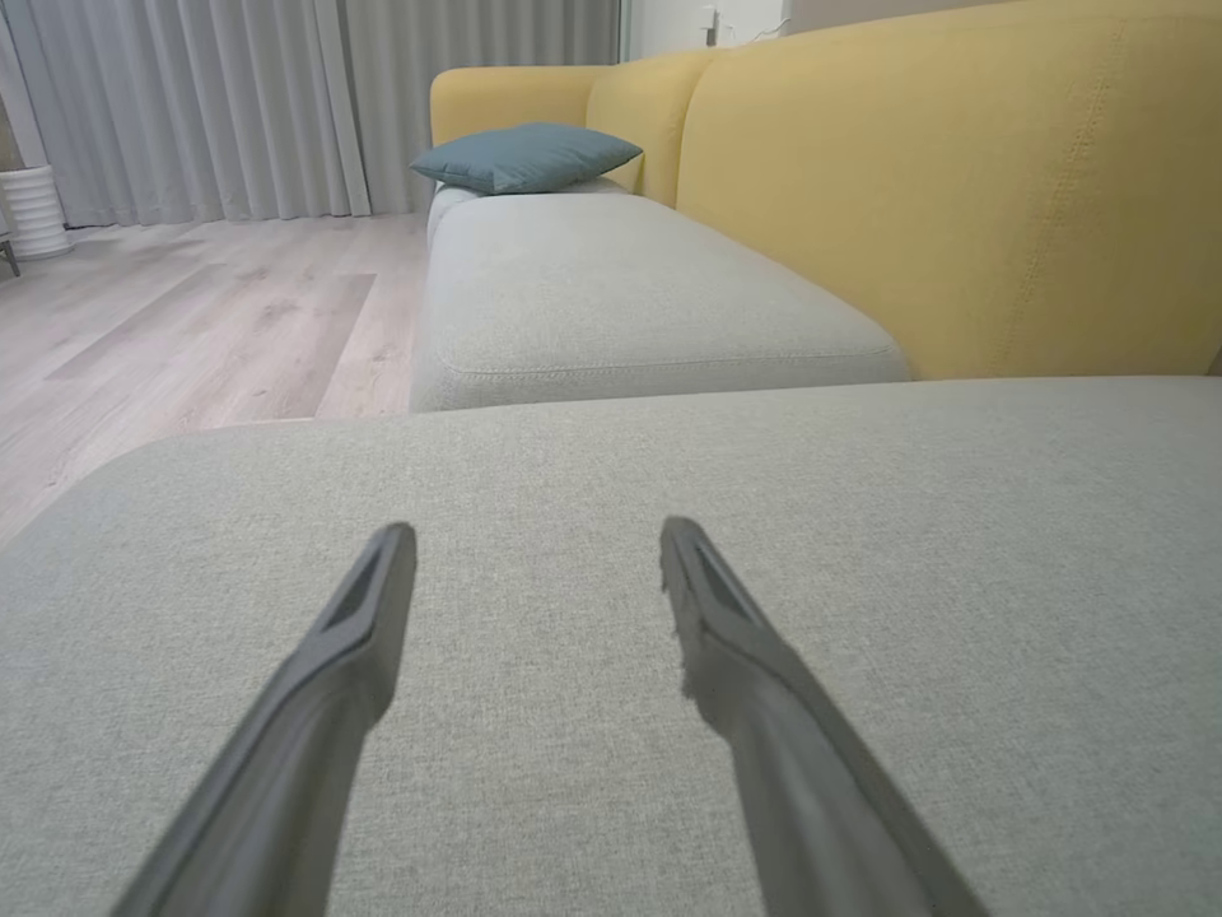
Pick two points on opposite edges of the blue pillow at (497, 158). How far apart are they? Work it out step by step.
True span ~ 65.0 cm
Opposite edges: (414, 162), (640, 153)
Span in the image = sqrt((640 - 414)**2 + (162 - 153)**2) = 226 px
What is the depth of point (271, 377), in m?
1.496
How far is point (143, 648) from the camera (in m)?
0.270
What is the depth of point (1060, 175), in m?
0.555
